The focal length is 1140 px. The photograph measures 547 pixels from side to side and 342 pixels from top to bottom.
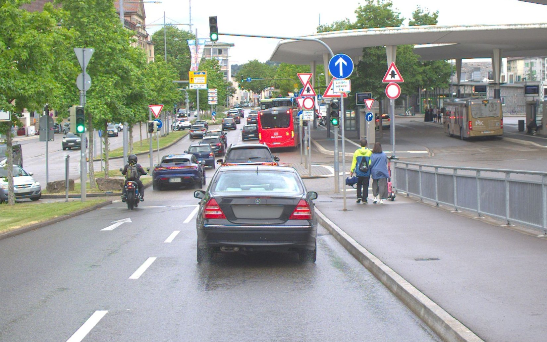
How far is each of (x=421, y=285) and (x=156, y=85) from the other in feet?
136

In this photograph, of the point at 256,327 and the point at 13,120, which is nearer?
the point at 256,327

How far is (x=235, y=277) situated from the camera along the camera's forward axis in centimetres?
1434

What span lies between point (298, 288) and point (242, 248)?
184 cm

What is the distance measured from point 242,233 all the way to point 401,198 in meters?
16.8

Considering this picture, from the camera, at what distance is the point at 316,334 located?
982cm

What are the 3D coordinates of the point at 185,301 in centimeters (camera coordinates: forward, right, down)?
(1209, -94, 138)

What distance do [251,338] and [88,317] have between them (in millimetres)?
1919

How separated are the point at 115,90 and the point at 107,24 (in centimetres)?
255

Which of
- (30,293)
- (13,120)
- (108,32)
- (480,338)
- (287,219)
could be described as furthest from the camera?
(108,32)

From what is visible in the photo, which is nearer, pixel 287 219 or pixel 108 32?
pixel 287 219

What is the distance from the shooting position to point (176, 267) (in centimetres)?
1562

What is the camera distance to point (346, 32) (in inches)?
3129

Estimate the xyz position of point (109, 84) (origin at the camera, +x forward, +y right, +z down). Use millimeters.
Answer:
(44016, -6357, -3345)

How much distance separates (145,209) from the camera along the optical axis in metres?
32.1

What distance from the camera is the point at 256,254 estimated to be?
15.3 meters

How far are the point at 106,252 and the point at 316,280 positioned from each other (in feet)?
16.6

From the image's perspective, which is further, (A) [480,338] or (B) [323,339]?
(B) [323,339]

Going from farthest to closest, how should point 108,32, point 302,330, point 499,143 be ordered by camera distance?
1. point 499,143
2. point 108,32
3. point 302,330

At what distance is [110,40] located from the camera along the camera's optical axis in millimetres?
43826

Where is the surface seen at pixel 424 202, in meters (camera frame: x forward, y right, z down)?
(30.16, 3.99, 0.82)

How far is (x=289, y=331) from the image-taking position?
32.4 ft

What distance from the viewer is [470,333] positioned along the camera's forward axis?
8965 millimetres
